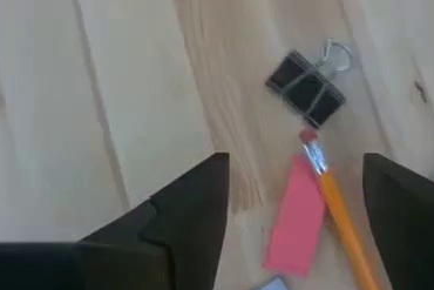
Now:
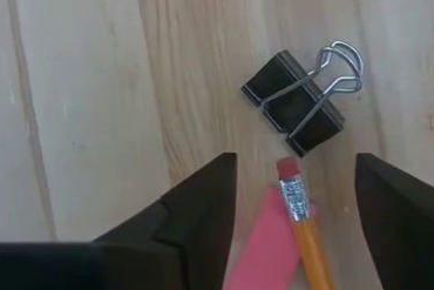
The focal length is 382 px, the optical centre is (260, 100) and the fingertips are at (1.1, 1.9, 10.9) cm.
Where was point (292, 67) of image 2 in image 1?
[301, 62]
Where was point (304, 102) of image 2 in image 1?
[313, 87]
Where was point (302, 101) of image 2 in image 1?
[311, 86]
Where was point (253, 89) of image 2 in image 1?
[275, 82]
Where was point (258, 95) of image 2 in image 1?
[279, 86]
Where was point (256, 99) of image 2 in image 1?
[277, 89]
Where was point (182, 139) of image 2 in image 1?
[223, 126]
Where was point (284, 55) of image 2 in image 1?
[294, 54]
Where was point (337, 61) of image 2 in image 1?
[334, 54]
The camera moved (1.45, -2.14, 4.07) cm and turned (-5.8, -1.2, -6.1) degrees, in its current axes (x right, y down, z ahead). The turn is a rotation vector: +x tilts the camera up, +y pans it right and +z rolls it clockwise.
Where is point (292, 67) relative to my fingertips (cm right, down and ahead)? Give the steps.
In image 1: (301, 62)
Lens distortion: small
Corrected for the turn = (301, 62) rotated by (5.8, 1.2, 6.1) degrees = (316, 27)
Shift in y = 27 − 67 = -40 px
Pixels from centre = 27 − 100 = -73 px
Depth = (focal length × move down − pixels from centre × move ahead) ÷ shift = (382 × (-2.14) − (-73) × 4.07) ÷ (-40) = (-817.48 − (-297.11)) ÷ (-40) = -520.37 ÷ (-40) = 13.0 cm
Right of the camera = (x − centre x) × depth ÷ focal length = (292 − 260) × 13.0 ÷ 382 = 1.1 cm
Down from the camera = (y − centre y) × depth ÷ focal length = (67 − 100) × 13.0 ÷ 382 = -1.1 cm
From the fingertips = (right, down, depth) − fingertips = (1.1, -1.1, 13.0) − (1.1, 1.9, 10.9) = (0.0, -3.0, 2.1) cm
Between the fingers? no
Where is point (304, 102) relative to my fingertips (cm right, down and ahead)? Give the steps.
In image 1: (313, 87)
Lens distortion: small
Corrected for the turn = (313, 87) rotated by (5.8, 1.2, 6.1) degrees = (325, 54)
Shift in y = 54 − 102 = -48 px
Pixels from centre = 54 − 100 = -46 px
Depth = (focal length × move down − pixels from centre × move ahead) ÷ shift = (382 × (-2.14) − (-46) × 4.07) ÷ (-48) = (-817.48 − (-187.22)) ÷ (-48) = -630.26 ÷ (-48) = 13.1 cm
Right of the camera = (x − centre x) × depth ÷ focal length = (304 − 260) × 13.1 ÷ 382 = 1.5 cm
Down from the camera = (y − centre y) × depth ÷ focal length = (102 − 100) × 13.1 ÷ 382 = 0.1 cm
From the fingertips = (right, down, depth) − fingertips = (1.5, 0.1, 13.1) − (1.1, 1.9, 10.9) = (0.4, -1.8, 2.2) cm
Between the fingers? no
